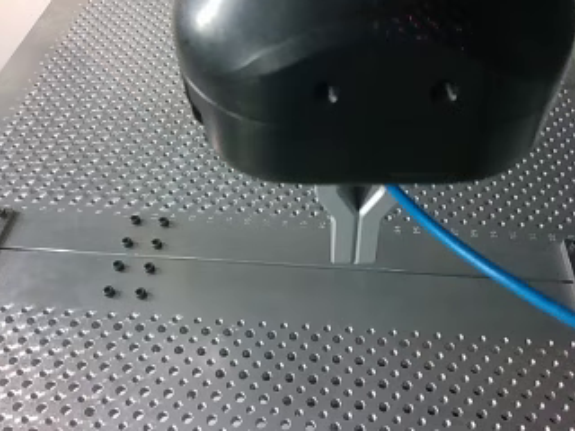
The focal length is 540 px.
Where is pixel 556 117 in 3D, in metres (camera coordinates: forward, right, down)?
(0.687, 0.342, -0.125)

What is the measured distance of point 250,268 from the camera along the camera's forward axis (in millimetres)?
543

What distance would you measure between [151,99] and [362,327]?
0.423 m

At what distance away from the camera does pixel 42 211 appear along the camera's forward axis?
60.2cm

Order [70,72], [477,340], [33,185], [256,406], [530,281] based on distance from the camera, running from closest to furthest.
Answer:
1. [256,406]
2. [477,340]
3. [530,281]
4. [33,185]
5. [70,72]

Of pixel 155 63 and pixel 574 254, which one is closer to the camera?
pixel 574 254

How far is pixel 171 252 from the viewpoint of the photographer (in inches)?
22.03

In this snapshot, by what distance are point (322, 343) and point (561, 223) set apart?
0.965ft

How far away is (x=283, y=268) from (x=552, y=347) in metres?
0.258

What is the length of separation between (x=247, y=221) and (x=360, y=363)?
7.81 inches

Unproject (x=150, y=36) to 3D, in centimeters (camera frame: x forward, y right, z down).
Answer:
(82.2, -20.1, -26.2)

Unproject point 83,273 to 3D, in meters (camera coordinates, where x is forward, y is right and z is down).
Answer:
(0.545, -0.200, 0.058)

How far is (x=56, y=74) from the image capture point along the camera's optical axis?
2.513 ft

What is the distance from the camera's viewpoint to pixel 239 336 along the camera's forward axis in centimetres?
49.4

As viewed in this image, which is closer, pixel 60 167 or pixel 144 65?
pixel 60 167

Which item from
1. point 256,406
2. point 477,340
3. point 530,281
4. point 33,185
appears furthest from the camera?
point 33,185

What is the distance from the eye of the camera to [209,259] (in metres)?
0.553

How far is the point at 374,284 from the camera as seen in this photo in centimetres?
52.7

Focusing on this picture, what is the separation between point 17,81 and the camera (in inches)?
29.82

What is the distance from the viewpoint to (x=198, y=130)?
2.258 feet

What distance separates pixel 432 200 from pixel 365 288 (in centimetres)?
14.3

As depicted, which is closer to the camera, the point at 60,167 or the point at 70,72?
the point at 60,167

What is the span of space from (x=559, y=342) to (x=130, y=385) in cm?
37.9
